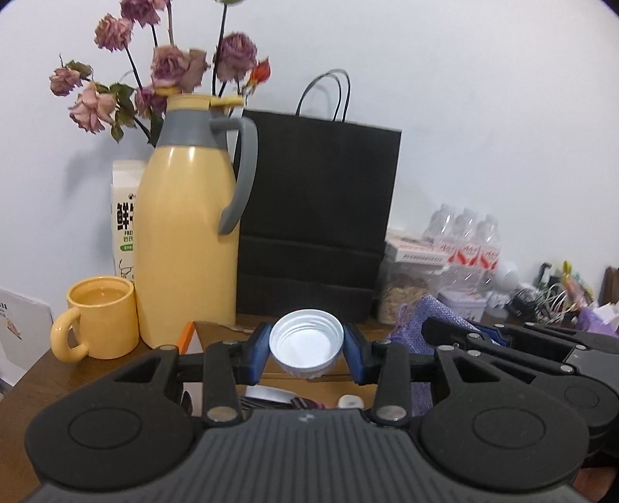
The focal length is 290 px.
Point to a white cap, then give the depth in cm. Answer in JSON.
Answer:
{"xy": [306, 346], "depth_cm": 13.3}

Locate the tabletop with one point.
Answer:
(35, 379)

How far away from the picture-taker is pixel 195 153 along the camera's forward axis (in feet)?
0.939

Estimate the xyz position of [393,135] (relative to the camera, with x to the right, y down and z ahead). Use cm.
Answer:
(13.2, -19.0, 40.3)

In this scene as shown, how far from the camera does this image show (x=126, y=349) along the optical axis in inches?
11.82

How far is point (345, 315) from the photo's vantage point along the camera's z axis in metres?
0.483

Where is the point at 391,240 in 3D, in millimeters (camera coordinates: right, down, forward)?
(135, -29, 455)

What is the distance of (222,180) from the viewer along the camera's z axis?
30.4cm

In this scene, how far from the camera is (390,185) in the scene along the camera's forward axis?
0.427 m

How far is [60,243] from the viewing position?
52.6 cm

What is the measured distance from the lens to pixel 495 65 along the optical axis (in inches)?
18.51

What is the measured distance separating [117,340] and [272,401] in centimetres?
23.1

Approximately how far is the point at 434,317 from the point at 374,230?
27.6cm

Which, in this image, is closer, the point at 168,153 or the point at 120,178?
the point at 168,153

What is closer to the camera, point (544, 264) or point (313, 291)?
point (313, 291)

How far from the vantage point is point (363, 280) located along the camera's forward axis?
47.1 centimetres

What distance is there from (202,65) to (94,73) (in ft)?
1.334

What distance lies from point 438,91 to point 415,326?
535mm

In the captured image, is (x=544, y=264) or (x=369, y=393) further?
(x=544, y=264)
